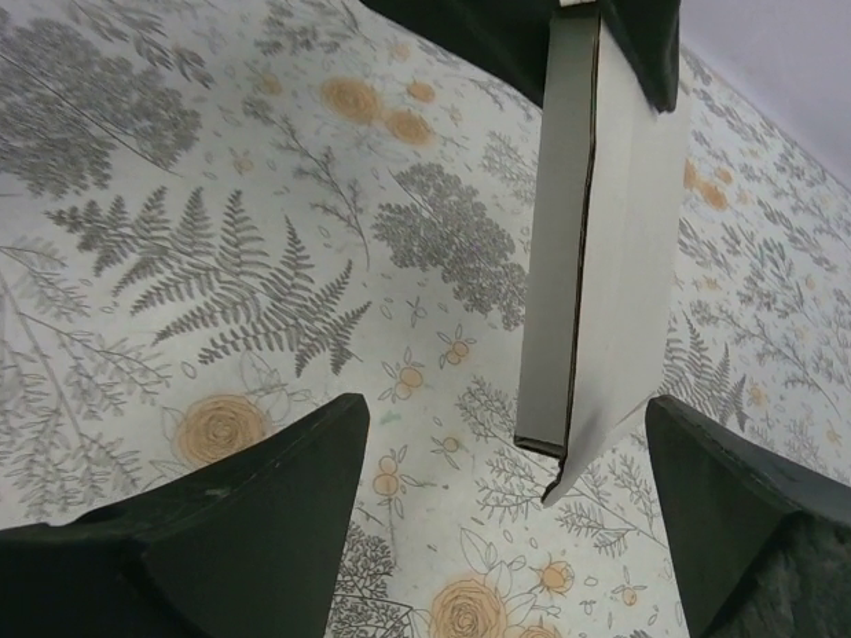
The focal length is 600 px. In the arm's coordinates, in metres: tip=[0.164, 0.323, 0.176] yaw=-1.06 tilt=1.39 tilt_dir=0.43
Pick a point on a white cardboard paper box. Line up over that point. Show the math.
White cardboard paper box: pixel (611, 143)
Spot straight below the gripper: (363, 528)
Offset right in the image ≈ 0.013 m
Offset up in the image ≈ 0.063 m
Image right, in the arm's axes = (cos(yaw), sin(yaw)) = (cos(-1.06), sin(-1.06)) = (0.489, -0.872)
Image up, in the arm's axes = (-sin(yaw), cos(yaw)) = (0.872, 0.489)
Move = offset right × image right + offset up × image up = 0.013 × (0.489, -0.872) + 0.063 × (0.872, 0.489) = (0.061, 0.019) m
Goal = tip + move = (0.164, 0.323) + (0.061, 0.019) = (0.225, 0.342) m
Distance to move = √(0.061² + 0.019²) = 0.064 m
Lined up before the move (within 0.02 m)? 0.064 ≥ 0.02, so no
